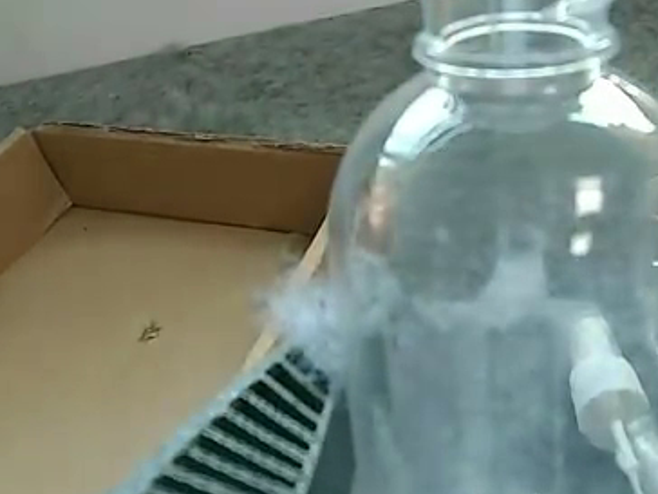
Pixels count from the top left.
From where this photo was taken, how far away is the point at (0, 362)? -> I'd say 11.7 in.
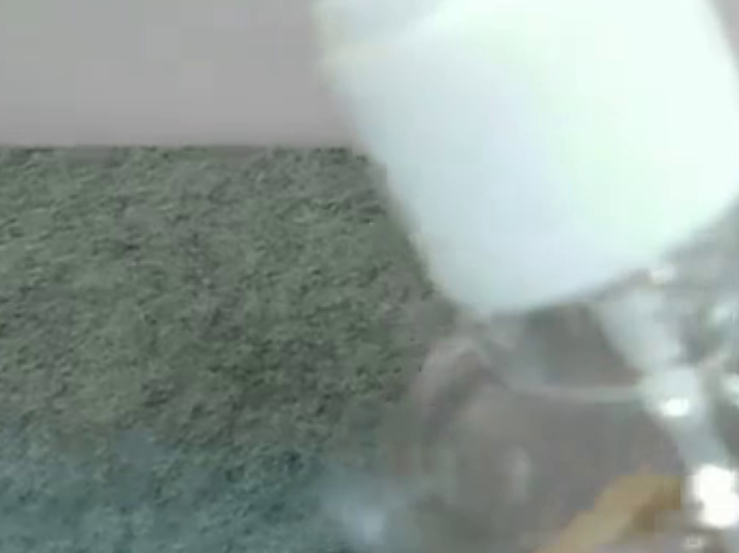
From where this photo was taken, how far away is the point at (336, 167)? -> I'd say 10.3 in.
